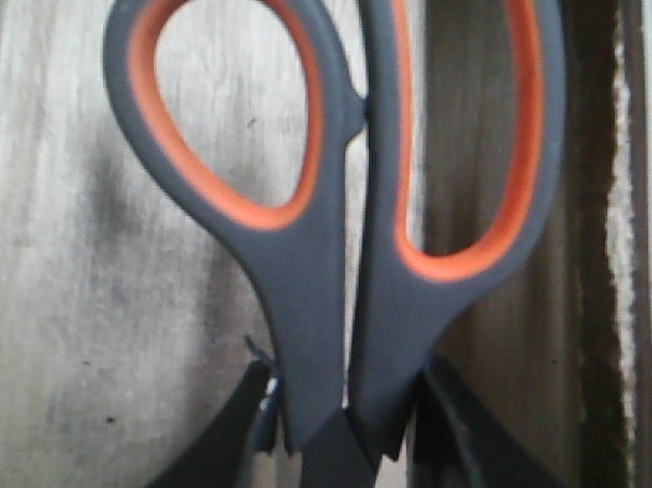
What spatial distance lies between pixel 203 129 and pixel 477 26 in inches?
4.95

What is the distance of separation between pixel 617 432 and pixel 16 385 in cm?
13.7

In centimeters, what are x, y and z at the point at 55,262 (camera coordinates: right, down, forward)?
(-6.6, 0.5, 15.2)

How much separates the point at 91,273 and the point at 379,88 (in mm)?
96

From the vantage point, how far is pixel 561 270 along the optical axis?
5.76 inches

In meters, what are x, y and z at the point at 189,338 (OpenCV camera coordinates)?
(-0.037, 0.026, 0.168)

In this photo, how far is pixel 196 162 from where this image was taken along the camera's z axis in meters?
0.099

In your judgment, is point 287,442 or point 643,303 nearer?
point 287,442

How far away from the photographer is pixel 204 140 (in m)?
0.175

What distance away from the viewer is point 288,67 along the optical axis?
192 mm

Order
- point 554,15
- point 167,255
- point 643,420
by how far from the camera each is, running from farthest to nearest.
1. point 167,255
2. point 643,420
3. point 554,15

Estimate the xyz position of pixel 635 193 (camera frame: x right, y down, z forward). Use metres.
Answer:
(0.068, -0.011, 0.133)

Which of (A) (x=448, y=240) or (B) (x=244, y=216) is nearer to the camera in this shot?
(B) (x=244, y=216)

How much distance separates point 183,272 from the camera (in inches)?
6.62

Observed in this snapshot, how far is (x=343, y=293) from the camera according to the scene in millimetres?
101

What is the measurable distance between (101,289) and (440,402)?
0.098 m

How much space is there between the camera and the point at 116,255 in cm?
15.9

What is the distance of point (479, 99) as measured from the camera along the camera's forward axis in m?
0.236

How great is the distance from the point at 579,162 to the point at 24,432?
145mm

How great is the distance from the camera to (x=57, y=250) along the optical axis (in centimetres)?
15.2

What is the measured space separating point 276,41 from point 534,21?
0.111 meters

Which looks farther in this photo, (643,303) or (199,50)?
(199,50)

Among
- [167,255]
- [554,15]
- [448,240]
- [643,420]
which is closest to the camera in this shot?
[554,15]
